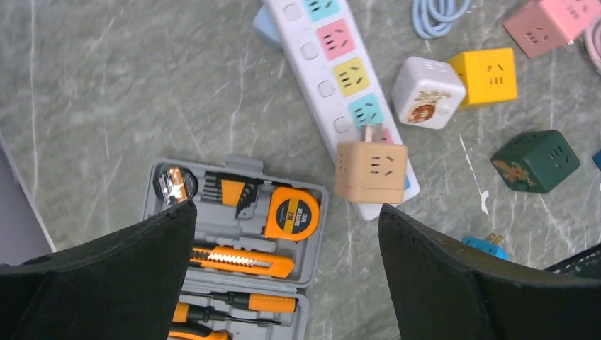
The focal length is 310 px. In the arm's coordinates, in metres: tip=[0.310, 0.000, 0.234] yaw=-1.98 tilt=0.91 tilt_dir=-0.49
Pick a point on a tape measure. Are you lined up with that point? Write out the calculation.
Tape measure: at (293, 217)
Where the gripper would land if it went straight down: (276, 190)
Gap right in the image ≈ 0.019 m
Gap up in the image ≈ -0.031 m
Image right, in the arm's axes = (cos(yaw), sin(yaw)) = (cos(-1.98), sin(-1.98)) = (-0.398, -0.917)
Image up, in the arm's axes = (-sin(yaw), cos(yaw)) = (0.917, -0.398)
Move = gap right × image right + gap up × image up = 0.019 × (-0.398, -0.917) + (-0.031) × (0.917, -0.398) = (-0.036, -0.005) m
Target = tip + move = (0.310, 0.000) + (-0.036, -0.005) = (0.274, -0.005) m
Distance to move = √((-0.036)² + (-0.005)²) = 0.036 m
Lined up (within 0.02 m)? 0.036 ≥ 0.02, so no
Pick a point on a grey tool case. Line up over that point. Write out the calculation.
Grey tool case: at (226, 230)
Where the gripper would land if it went straight down: (276, 190)
Gap right in the image ≈ -0.058 m
Gap up in the image ≈ -0.048 m
Image right, in the arm's axes = (cos(yaw), sin(yaw)) = (cos(-1.98), sin(-1.98)) = (-0.398, -0.917)
Image up, in the arm's axes = (-sin(yaw), cos(yaw)) = (0.917, -0.398)
Move = gap right × image right + gap up × image up = -0.058 × (-0.398, -0.917) + (-0.048) × (0.917, -0.398) = (-0.021, 0.072) m
Target = tip + move = (0.310, 0.000) + (-0.021, 0.072) = (0.289, 0.072) m
Distance to move = √((-0.021)² + 0.072²) = 0.075 m
Lined up before the move (within 0.02 m)? 0.075 ≥ 0.02, so no
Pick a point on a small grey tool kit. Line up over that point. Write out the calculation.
Small grey tool kit: at (261, 212)
Where the gripper would land if it went straight down: (276, 190)
Gap right in the image ≈ -0.017 m
Gap up in the image ≈ -0.026 m
Image right, in the arm's axes = (cos(yaw), sin(yaw)) = (cos(-1.98), sin(-1.98)) = (-0.398, -0.917)
Image up, in the arm's axes = (-sin(yaw), cos(yaw)) = (0.917, -0.398)
Move = gap right × image right + gap up × image up = -0.017 × (-0.398, -0.917) + (-0.026) × (0.917, -0.398) = (-0.017, 0.026) m
Target = tip + move = (0.310, 0.000) + (-0.017, 0.026) = (0.293, 0.026) m
Distance to move = √((-0.017)² + 0.026²) = 0.031 m
Lined up before the move (within 0.02 m)? 0.031 ≥ 0.02, so no
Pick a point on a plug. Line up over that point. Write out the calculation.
Plug: at (370, 175)
Where the gripper would land if it went straight down: (276, 190)
Gap right in the image ≈ 0.084 m
Gap up in the image ≈ 0.018 m
Image right, in the arm's axes = (cos(yaw), sin(yaw)) = (cos(-1.98), sin(-1.98)) = (-0.398, -0.917)
Image up, in the arm's axes = (-sin(yaw), cos(yaw)) = (0.917, -0.398)
Move = gap right × image right + gap up × image up = 0.084 × (-0.398, -0.917) + 0.018 × (0.917, -0.398) = (-0.017, -0.084) m
Target = tip + move = (0.310, 0.000) + (-0.017, -0.084) = (0.293, -0.084) m
Distance to move = √((-0.017)² + (-0.084)²) = 0.086 m
Lined up before the move (within 0.02 m)? 0.086 ≥ 0.02, so no
